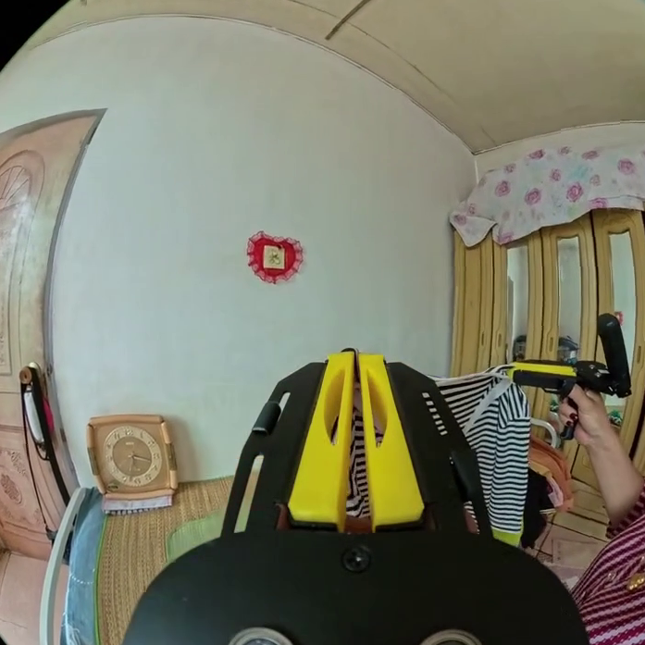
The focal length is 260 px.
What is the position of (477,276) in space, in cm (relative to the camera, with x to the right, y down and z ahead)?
(164.0, -55.0, 247.1)

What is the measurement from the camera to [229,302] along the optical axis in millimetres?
1642

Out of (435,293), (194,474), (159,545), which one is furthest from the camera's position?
(435,293)

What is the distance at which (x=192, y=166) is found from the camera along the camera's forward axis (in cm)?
147.6

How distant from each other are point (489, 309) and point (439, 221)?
3.650 feet

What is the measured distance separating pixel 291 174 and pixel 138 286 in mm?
1286

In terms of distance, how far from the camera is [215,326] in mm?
1597

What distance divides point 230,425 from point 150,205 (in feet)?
4.921

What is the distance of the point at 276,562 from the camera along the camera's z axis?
0.041 meters

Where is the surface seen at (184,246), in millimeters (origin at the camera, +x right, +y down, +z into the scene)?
(-861, -489, 1500)

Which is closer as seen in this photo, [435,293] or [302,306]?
[302,306]

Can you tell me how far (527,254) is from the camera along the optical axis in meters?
2.041

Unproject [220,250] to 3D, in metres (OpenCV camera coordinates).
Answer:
(-0.656, -0.473, 1.609)

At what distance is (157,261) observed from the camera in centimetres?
142.3

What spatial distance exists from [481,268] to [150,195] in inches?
116.49

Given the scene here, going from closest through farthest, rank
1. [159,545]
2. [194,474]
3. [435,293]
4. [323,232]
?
[159,545] → [194,474] → [323,232] → [435,293]

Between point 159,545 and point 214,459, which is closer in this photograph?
point 159,545

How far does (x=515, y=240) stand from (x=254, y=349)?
103.76 inches

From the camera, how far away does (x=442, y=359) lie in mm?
2609

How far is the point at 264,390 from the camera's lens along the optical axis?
1.724 m

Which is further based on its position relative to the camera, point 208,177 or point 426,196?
point 426,196

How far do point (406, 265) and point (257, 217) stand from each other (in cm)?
140.3

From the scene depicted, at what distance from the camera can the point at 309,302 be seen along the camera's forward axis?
1.899 m
